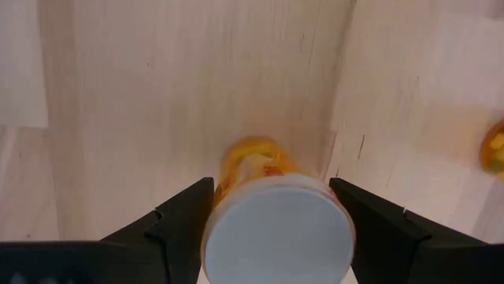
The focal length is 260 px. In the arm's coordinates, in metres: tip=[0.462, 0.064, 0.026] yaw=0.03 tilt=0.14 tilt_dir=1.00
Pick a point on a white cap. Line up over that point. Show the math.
White cap: at (279, 237)
Spot straight below the gripper: (275, 187)
Offset right in the picture ~ -0.005 m
Offset up in the picture ~ -0.001 m
Picture right, in the arm's axes = (cos(yaw), sin(yaw)) = (cos(0.03), sin(0.03)) = (1.000, 0.030)
Picture up, in the arm's axes = (-sin(yaw), cos(yaw)) = (-0.030, 1.000)
Move = offset right * picture right + offset up * picture up = -0.005 * (1.000, 0.030) + (-0.001) * (-0.030, 1.000) = (-0.005, -0.001) m
New position = tip + move = (0.462, 0.064) + (-0.005, -0.001) = (0.457, 0.063) m
Distance to move = sqrt((-0.005)**2 + (-0.001)**2) = 0.005 m
Lined up before moving (within 0.02 m)? 0.005 < 0.02, so yes
